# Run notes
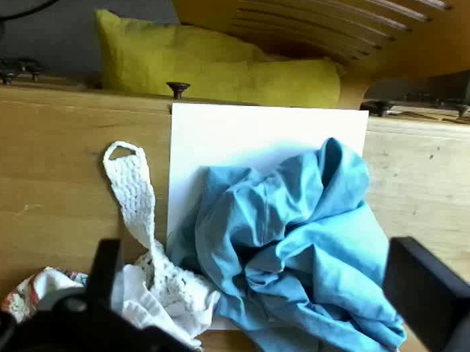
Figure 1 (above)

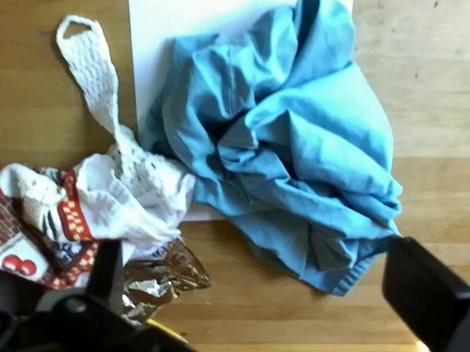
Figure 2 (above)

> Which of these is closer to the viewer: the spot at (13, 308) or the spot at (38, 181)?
spot at (38, 181)
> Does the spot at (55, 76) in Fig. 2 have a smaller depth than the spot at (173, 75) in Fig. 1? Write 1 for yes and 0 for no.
1
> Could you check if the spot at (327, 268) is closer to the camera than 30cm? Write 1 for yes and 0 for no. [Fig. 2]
0
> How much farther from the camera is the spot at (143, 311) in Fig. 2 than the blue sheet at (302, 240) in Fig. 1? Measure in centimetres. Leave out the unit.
9.9
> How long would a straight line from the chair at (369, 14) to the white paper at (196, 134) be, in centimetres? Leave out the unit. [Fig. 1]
24.8
